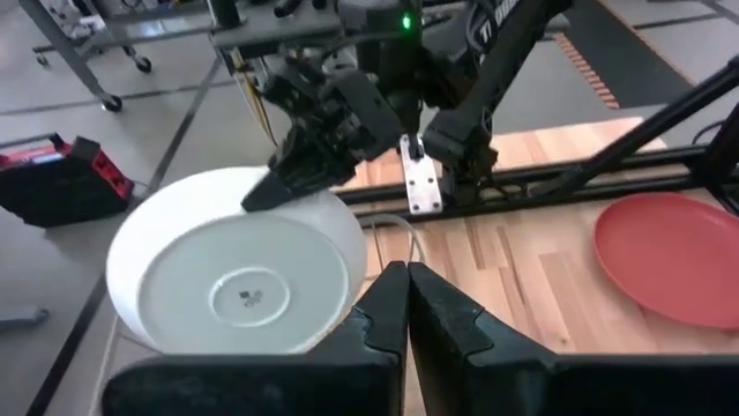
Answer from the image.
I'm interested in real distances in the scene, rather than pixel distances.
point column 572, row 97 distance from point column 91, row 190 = 2.6 m
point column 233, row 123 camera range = 2.4 m
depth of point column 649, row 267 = 0.5 m
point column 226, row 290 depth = 0.3 m
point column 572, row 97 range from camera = 2.1 m
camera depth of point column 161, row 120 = 2.5 m
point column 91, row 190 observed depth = 1.8 m
